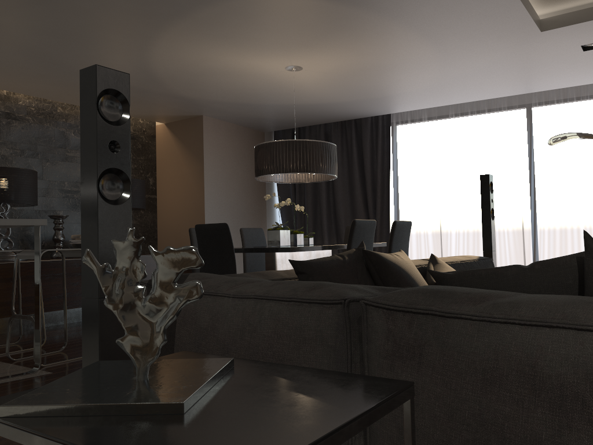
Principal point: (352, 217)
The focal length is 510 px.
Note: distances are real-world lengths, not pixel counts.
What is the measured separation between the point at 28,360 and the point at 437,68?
435cm

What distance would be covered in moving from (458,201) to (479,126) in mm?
1059

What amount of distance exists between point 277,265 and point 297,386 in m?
3.71

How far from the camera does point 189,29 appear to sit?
4.03m

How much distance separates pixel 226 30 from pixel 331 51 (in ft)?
3.17

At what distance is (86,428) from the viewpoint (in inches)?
28.1

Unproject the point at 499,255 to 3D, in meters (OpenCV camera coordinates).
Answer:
(1.94, 0.50, 6.72)

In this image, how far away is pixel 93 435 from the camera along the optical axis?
2.26 ft

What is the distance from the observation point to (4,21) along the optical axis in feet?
12.4

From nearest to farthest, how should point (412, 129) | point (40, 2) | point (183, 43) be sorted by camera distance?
1. point (40, 2)
2. point (183, 43)
3. point (412, 129)

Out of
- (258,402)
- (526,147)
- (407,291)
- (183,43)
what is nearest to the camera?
(258,402)

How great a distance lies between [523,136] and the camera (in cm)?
662

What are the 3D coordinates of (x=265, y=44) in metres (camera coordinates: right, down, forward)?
(-0.75, -1.49, 4.37)

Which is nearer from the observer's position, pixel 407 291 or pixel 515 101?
pixel 407 291

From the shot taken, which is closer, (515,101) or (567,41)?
(567,41)

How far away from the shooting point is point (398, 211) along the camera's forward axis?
7395mm

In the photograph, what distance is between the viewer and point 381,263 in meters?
2.30

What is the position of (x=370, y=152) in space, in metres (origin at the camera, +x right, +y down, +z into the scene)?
(0.26, -0.95, 7.38)

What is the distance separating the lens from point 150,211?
712 cm

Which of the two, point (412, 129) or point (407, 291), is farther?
point (412, 129)

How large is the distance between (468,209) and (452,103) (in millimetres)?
1427

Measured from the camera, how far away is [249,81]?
538 cm

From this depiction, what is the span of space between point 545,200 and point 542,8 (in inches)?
112
